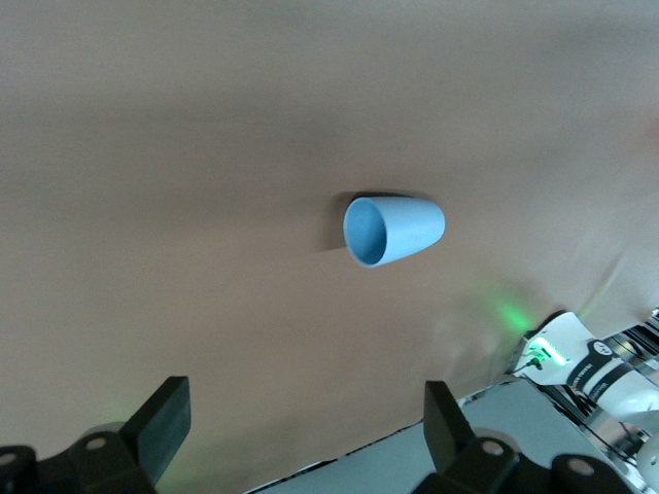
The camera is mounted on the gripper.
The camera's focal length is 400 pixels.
Is the light blue cup seen at <417, 225> less than 20 centimetres from the gripper's fingertips?
Answer: no
